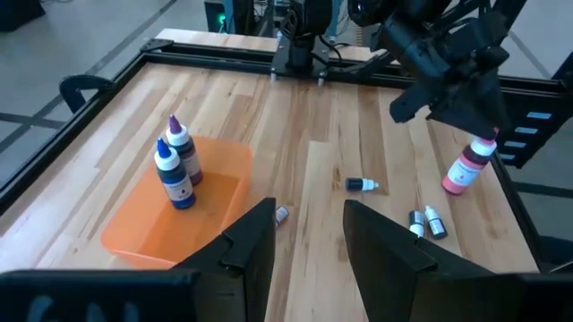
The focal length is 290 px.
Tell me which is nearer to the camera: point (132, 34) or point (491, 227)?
point (491, 227)

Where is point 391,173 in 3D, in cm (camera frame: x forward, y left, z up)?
(48.4, -17.2, -1.5)

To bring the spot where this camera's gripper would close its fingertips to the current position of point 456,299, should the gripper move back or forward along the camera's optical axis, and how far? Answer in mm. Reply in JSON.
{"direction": "back", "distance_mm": 61}

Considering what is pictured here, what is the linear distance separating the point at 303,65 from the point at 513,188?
0.46 m

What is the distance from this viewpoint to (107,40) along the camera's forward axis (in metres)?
2.62

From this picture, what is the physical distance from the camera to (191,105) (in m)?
0.59

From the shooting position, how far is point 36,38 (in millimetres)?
2622

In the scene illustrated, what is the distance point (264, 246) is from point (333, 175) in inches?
16.04

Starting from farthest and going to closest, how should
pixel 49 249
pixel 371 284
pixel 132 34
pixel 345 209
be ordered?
pixel 132 34
pixel 49 249
pixel 345 209
pixel 371 284

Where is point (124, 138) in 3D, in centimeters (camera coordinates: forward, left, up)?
(51.7, 29.6, 4.6)

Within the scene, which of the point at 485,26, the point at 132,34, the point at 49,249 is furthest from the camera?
the point at 132,34

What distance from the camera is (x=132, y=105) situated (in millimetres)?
584

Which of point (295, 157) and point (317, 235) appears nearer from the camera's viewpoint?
point (317, 235)

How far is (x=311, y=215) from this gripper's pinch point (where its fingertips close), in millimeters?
317

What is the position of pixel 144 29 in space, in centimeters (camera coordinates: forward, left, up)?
(280.8, 140.8, 131.0)

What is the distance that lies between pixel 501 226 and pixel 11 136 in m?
2.40

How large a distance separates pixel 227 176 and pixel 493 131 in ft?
1.23

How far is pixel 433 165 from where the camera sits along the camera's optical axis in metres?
0.50

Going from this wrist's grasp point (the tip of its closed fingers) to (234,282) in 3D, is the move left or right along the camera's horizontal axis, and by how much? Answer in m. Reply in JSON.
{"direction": "left", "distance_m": 0.019}

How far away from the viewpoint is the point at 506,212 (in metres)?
0.44

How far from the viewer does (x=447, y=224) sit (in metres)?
0.42

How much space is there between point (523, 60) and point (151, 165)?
10.193ft

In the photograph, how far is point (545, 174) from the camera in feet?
5.45

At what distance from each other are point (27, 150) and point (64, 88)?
152.9 cm

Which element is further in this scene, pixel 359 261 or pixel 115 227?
pixel 115 227

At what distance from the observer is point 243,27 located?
1.78 metres

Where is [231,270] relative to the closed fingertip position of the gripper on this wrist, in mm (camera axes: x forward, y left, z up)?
(-52, 21, -2)
